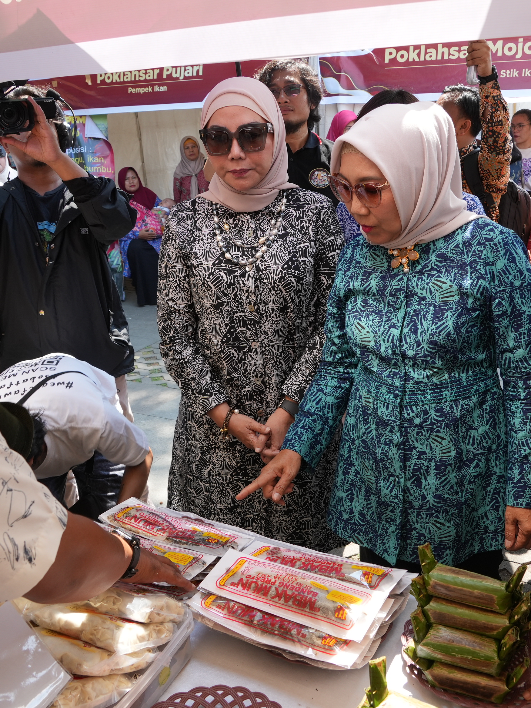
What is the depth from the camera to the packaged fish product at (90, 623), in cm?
117.7
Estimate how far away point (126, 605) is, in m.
1.22
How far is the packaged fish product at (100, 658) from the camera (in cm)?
111.5
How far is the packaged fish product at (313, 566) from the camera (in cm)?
132.8
